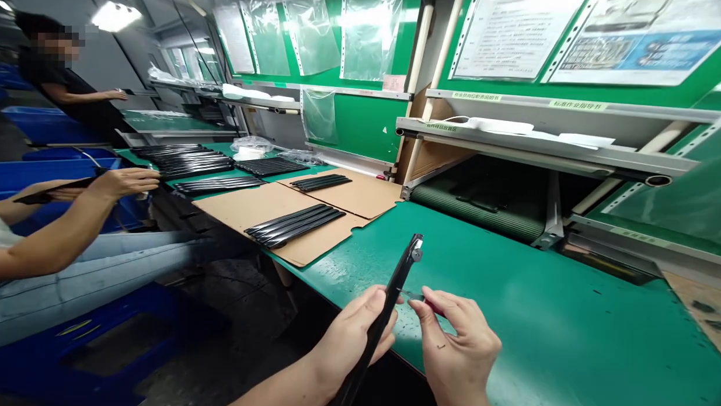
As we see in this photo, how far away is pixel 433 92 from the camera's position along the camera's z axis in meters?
0.561

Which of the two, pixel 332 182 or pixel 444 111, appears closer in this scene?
pixel 444 111

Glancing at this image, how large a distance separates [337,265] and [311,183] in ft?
1.613

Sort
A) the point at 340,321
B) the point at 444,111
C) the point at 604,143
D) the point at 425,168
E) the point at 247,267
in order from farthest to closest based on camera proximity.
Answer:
the point at 247,267 → the point at 425,168 → the point at 444,111 → the point at 604,143 → the point at 340,321

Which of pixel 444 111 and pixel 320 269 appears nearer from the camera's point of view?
pixel 320 269

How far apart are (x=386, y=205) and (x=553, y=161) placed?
0.482 meters

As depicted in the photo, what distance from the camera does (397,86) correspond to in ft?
2.145

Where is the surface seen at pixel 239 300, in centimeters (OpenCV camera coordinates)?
(-70.6, 76.8, 122.4)

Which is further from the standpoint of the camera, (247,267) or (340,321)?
(247,267)

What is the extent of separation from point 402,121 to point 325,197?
16.61 inches

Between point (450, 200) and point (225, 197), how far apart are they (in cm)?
75.8

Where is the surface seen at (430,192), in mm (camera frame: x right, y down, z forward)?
(252, -49, 634)

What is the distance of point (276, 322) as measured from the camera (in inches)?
43.37

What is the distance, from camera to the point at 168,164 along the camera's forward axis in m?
0.956

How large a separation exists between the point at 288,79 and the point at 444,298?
123.0 cm

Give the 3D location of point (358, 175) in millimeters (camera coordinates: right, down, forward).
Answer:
(-4, -180, 943)

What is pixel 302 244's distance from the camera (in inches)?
18.92

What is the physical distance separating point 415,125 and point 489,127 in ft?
0.666

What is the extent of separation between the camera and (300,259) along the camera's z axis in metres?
0.429

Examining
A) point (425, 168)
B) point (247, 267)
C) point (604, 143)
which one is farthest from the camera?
point (247, 267)

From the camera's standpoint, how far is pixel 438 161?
0.734 m

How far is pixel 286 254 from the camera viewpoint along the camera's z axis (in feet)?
1.478

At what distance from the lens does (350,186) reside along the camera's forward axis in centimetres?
81.3
